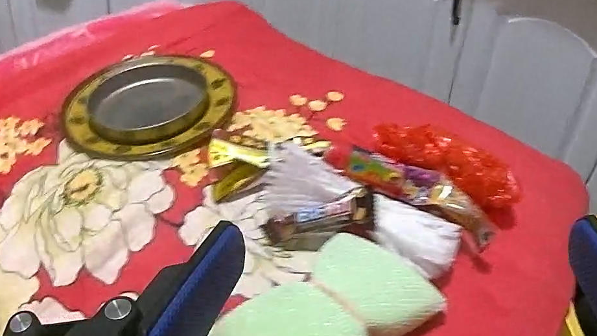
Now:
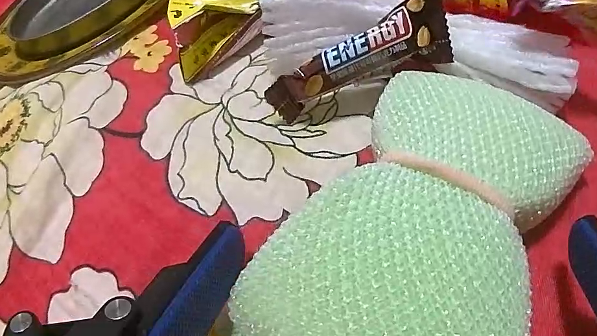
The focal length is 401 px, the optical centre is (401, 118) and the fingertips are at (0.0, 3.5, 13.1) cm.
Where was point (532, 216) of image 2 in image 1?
[383, 331]
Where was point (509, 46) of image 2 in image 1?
[412, 228]
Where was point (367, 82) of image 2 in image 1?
[321, 233]
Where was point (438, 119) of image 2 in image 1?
[347, 267]
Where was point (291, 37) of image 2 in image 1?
[280, 196]
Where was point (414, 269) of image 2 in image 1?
out of view
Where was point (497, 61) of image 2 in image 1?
[400, 237]
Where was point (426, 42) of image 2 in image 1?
[361, 217]
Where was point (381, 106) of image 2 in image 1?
[321, 252]
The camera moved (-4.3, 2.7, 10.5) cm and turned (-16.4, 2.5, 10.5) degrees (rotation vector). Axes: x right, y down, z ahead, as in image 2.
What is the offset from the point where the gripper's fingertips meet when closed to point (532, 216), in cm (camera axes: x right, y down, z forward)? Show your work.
In image 1: (383, 331)
Lens distortion: noticeable, but triangulation still works here
Corrected for the turn = (383, 331) rotated by (16.4, -2.5, -10.5) degrees = (394, 202)
Disparity in x = 394 - 532 = -138 px
Pixels from centre = 394 - 401 = -7 px
Depth = (focal length * move right - pixels from centre * move ahead) / disparity = (401 * (-4.3) - (-7) * 10.5) / (-138) = (-1724.3 - (-73.5)) / (-138) = -1650.8 / (-138) = 12.0 cm
Right of the camera: about 4.2 cm
Down from the camera: about 3.1 cm
Offset = (right, down, depth) - fingertips = (4.2, 3.1, 12.0) - (0.0, 3.5, 13.1) = (4.2, -0.4, -1.1) cm
Between the fingers? maybe
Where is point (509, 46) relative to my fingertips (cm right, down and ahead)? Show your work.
In image 1: (412, 228)
Lens distortion: small
Corrected for the turn = (412, 228) rotated by (16.4, -2.5, -10.5) degrees = (403, 109)
Disparity in x = 403 - 509 = -106 px
Pixels from centre = 403 - 401 = 2 px
Depth = (focal length * move right - pixels from centre * move ahead) / disparity = (401 * (-4.3) - 2 * 10.5) / (-106) = (-1724.3 - 21) / (-106) = -1745.3 / (-106) = 16.5 cm
Right of the camera: about 4.6 cm
Down from the camera: about -3.0 cm
Offset = (right, down, depth) - fingertips = (4.6, -3.0, 16.5) - (0.0, 3.5, 13.1) = (4.6, -6.5, 3.4) cm
Between the fingers? no
